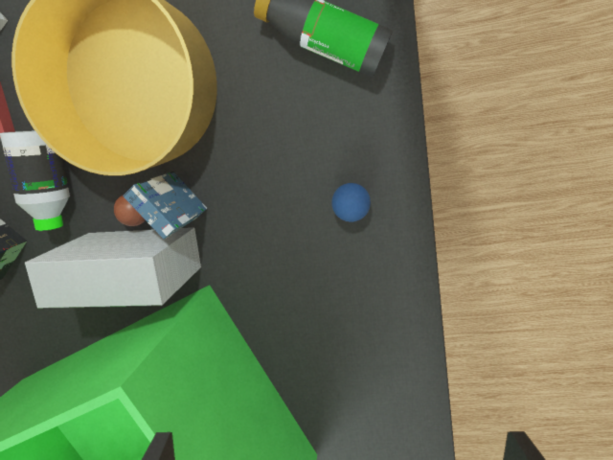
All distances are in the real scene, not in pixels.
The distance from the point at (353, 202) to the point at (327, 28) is 17.2 cm.
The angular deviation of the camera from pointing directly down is 18°.
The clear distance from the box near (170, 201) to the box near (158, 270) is 1.4 cm.
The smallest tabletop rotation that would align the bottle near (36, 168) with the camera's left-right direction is 88°.
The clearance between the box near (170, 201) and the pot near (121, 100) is 1.1 cm.
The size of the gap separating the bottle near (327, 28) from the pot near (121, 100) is 6.3 cm.
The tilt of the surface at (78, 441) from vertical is 90°.
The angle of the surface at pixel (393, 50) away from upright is 90°.
